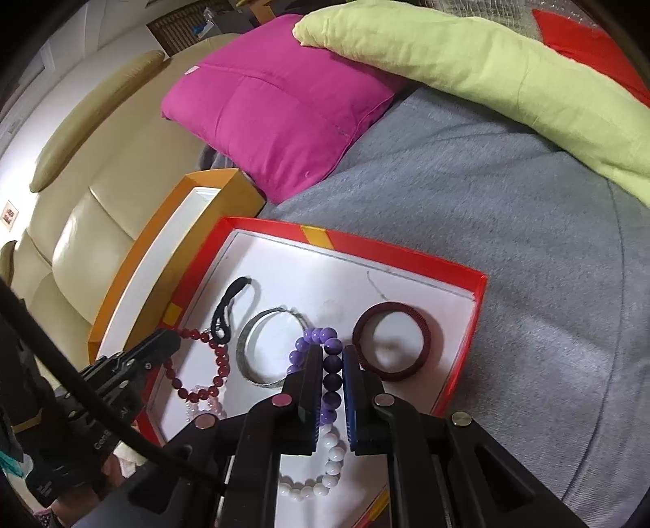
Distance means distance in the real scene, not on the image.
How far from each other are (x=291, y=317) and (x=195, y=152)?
414mm

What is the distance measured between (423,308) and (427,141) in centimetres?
20.2

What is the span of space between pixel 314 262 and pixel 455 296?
0.367ft

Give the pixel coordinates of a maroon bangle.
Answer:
(390, 341)

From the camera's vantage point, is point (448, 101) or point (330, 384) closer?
point (330, 384)

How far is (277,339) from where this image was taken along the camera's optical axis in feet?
0.600

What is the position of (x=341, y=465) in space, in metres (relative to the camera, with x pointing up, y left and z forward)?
(-0.104, -0.007, 0.118)

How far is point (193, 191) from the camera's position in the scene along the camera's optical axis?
13.03 inches

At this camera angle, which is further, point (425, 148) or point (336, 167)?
point (336, 167)

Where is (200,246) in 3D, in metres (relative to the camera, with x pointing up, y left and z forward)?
(0.044, 0.142, 0.248)

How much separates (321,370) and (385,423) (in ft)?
0.126

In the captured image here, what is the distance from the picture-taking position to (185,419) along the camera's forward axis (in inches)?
7.47

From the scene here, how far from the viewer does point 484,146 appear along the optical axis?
0.645 ft

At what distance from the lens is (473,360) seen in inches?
4.94

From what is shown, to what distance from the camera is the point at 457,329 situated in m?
0.132

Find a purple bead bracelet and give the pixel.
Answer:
(331, 372)

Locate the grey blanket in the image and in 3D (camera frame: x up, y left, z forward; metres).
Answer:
(508, 203), at (0.069, -0.150, 0.162)

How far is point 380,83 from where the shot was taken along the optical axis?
0.246 meters

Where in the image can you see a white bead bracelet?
[330,467]

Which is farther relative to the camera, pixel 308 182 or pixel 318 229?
pixel 308 182

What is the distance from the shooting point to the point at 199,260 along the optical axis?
25.1cm
